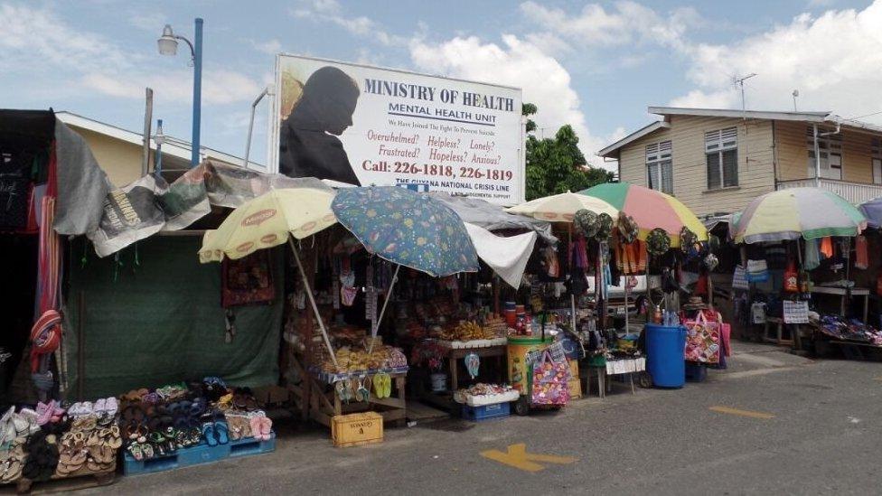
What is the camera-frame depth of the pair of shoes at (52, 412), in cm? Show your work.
Opposite edges: (35, 411), (64, 411)
True span parallel to the image plane ≈ 28.4 cm
Span in the image = 64 - 35 = 29 px
Focal length ≈ 620 px
Depth = focal length * true span / span in the image = 620 * 28.4 / 29 = 607.2 cm
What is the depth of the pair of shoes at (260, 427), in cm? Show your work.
Opposite edges: (260, 410), (260, 440)
True span parallel to the image plane ≈ 31.8 cm
Span in the image = 440 - 410 = 30 px
Depth = focal length * true span / span in the image = 620 * 31.8 / 30 = 657.2 cm
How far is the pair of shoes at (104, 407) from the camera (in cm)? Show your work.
Opposite edges: (93, 406), (118, 406)
True span parallel to the image plane ≈ 26.3 cm
Span in the image = 118 - 93 = 25 px
Depth = focal length * true span / span in the image = 620 * 26.3 / 25 = 652.2 cm
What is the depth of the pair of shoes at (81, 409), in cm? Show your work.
Opposite edges: (67, 411), (93, 407)
True span parallel to the image plane ≈ 26.8 cm
Span in the image = sqrt((93 - 67)^2 + (411 - 407)^2) = 26 px
Depth = focal length * true span / span in the image = 620 * 26.8 / 26 = 639.1 cm
